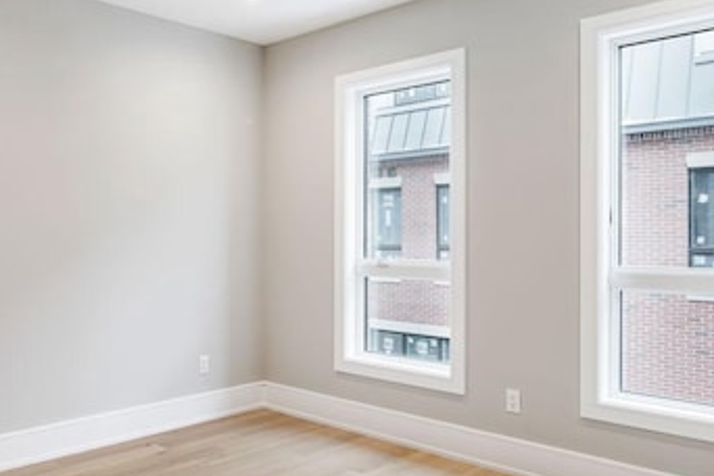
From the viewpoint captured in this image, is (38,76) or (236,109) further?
(236,109)

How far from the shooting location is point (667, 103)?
3.47 meters

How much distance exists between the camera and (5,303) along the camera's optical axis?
11.1ft

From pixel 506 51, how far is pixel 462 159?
2.03ft

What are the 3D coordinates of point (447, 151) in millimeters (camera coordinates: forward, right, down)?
(4195, 518, -519)

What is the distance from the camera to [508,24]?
12.5ft

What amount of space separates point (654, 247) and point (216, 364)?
2767 mm

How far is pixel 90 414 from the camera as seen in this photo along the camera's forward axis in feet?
12.5

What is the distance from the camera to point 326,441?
4.17 m

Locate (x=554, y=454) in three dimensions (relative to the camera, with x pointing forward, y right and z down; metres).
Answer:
(3.63, 0.98, 1.10)

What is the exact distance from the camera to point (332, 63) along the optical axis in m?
4.60

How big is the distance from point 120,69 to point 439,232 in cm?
221

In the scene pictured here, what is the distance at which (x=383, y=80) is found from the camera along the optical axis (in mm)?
4370

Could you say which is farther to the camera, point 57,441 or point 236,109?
point 236,109

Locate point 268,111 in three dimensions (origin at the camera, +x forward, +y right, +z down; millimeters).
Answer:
(4975, -679, -940)

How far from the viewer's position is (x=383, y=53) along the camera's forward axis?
4344 millimetres

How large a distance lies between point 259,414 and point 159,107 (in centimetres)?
224

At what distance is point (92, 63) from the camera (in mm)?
3843

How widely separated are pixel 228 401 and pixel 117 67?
2.40 m

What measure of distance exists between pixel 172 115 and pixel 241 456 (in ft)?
7.22

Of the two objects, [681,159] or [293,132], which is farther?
[293,132]
